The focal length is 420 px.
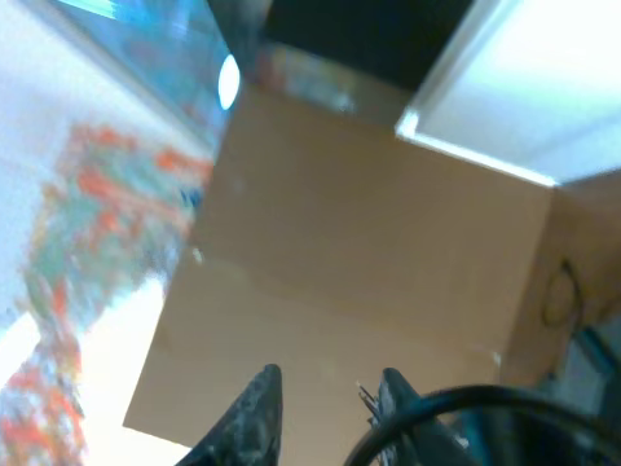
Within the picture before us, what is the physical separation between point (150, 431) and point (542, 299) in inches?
35.24

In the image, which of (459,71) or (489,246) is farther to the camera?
(489,246)

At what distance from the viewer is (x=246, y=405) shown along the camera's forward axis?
0.235ft

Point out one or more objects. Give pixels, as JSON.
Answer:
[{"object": "black cable", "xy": [480, 404]}]

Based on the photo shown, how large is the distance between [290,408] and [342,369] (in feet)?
0.470

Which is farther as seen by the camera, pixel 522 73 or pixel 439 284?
pixel 439 284

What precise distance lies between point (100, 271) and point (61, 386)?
40.1cm

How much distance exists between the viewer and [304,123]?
973 millimetres

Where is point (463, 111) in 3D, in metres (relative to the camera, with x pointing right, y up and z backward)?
(0.288, 0.227, -0.769)

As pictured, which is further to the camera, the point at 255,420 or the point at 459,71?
the point at 459,71

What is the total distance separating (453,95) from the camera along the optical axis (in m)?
0.720

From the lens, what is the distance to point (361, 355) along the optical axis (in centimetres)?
94.4

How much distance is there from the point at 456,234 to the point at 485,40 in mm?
508

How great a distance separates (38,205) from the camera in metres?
1.427

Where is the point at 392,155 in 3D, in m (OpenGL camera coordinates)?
(0.192, 0.179, -0.965)

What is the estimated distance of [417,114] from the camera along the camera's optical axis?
0.860 meters

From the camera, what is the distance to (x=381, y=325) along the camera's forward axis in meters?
0.947

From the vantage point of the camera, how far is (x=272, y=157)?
971 millimetres
